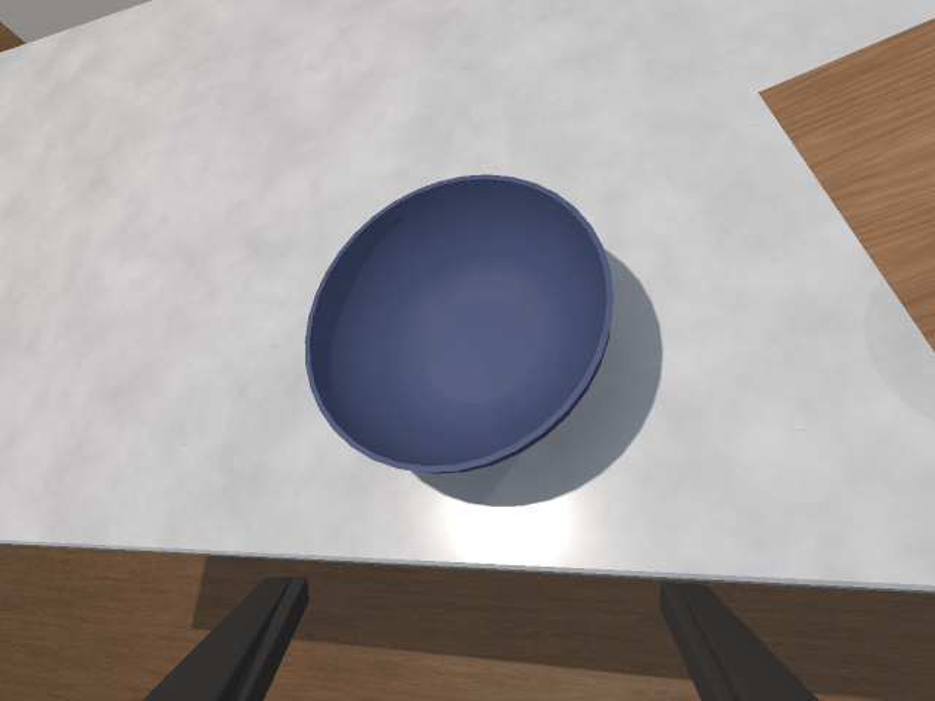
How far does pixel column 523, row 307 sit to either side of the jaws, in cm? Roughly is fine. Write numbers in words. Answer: Right: two centimetres.
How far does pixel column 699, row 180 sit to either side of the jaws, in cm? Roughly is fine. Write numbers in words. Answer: Right: thirteen centimetres.
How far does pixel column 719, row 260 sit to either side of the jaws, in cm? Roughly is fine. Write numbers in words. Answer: Right: thirteen centimetres.
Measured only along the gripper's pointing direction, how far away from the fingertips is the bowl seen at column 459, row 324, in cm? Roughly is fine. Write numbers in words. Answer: Twenty-seven centimetres.
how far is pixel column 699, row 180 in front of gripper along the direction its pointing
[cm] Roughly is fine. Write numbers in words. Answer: Twenty-eight centimetres.
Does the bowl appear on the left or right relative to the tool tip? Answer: Left.
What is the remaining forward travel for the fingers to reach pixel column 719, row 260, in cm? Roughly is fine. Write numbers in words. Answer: Twenty-five centimetres.
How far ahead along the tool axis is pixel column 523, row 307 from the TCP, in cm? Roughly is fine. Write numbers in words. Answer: Twenty-seven centimetres.
